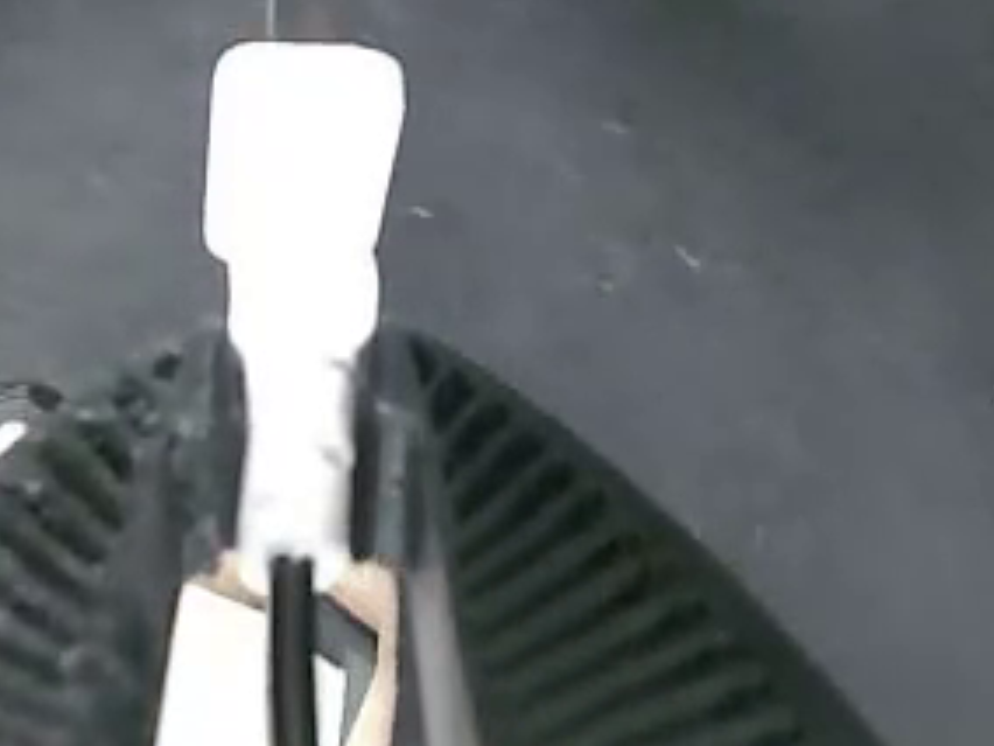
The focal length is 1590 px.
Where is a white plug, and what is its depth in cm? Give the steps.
Pixel: (292, 197)
Opposite edges: (227, 302), (377, 319)
Apparent size = √((377 − 227)² + (319 − 302)²) = 151 px
True size ≈ 1.2 cm
Depth = focal length × true size ÷ apparent size = 1590 × 1.2 ÷ 151 = 12.6 cm
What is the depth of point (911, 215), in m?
0.19
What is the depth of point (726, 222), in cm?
18.8
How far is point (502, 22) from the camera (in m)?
0.18
